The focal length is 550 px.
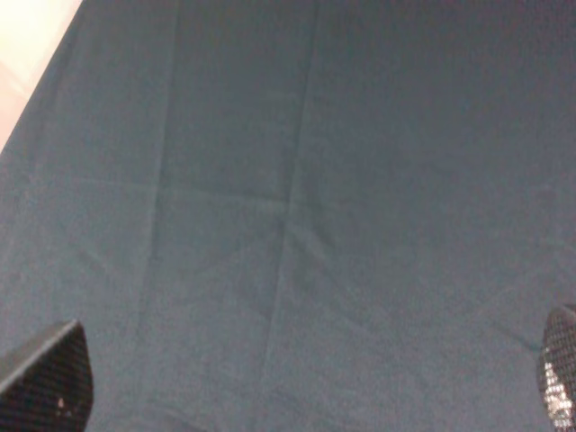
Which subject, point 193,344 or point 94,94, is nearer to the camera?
point 193,344

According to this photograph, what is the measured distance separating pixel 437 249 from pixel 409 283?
3.7 cm

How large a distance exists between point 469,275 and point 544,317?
2.18 inches

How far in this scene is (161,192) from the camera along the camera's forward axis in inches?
16.72

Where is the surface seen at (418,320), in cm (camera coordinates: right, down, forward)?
(9.0, 7.4, 37.7)

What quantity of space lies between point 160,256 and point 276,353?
0.110 metres

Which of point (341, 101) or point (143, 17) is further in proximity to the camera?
point (143, 17)

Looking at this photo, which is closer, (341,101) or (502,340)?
(502,340)

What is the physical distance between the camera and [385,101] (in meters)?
0.486

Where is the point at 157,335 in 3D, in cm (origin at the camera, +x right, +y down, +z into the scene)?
(-8.6, 8.1, 36.4)

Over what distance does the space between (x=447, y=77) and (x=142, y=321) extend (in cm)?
34.2

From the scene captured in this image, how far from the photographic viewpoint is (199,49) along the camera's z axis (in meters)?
0.511

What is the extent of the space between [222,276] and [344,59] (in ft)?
0.807

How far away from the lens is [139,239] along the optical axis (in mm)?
401

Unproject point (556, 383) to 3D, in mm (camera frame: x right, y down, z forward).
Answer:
(52, 33, 106)

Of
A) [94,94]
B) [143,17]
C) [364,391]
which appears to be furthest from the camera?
[143,17]

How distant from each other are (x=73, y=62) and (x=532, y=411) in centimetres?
45.7

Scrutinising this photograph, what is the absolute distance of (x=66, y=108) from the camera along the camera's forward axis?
46.5cm

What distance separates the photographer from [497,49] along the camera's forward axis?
528 mm

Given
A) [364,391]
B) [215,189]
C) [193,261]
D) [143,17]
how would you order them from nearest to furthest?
[364,391], [193,261], [215,189], [143,17]

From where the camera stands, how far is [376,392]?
13.77 inches

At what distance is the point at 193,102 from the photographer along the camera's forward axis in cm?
47.6

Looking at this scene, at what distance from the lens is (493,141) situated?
1.529ft
